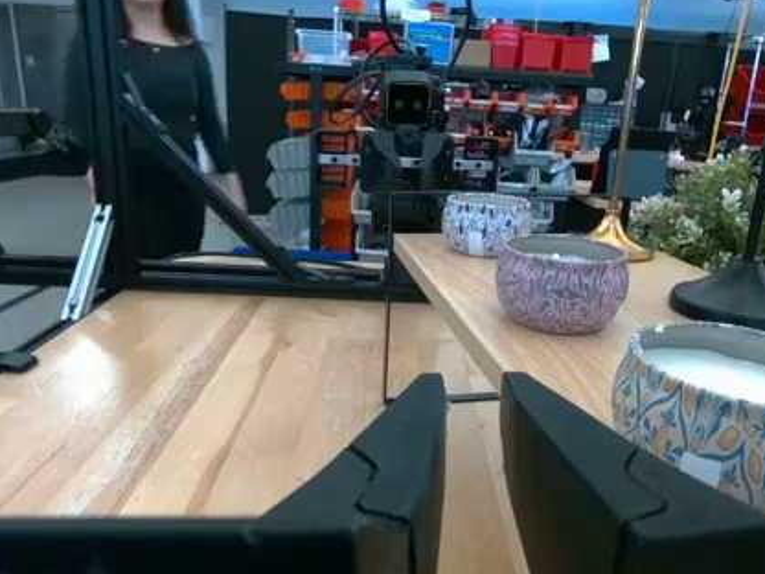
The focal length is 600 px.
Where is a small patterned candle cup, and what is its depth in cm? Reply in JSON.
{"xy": [563, 275], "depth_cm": 26.7}
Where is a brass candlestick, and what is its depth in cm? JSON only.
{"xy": [607, 227], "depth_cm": 44.3}
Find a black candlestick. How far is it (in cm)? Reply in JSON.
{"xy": [738, 297], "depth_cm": 30.3}
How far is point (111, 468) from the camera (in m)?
0.401
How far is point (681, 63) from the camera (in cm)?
398.7
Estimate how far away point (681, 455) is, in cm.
14.5
